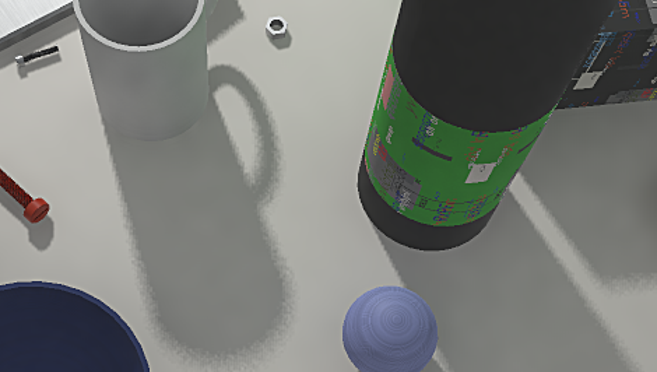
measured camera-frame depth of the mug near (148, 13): 64.3 cm.
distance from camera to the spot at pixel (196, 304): 60.8 cm.
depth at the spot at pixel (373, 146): 58.0 cm.
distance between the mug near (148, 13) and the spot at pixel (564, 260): 29.6 cm.
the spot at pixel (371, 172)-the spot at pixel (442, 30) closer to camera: The spot at pixel (442, 30).
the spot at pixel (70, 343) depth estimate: 58.1 cm.
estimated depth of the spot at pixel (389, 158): 56.2 cm.
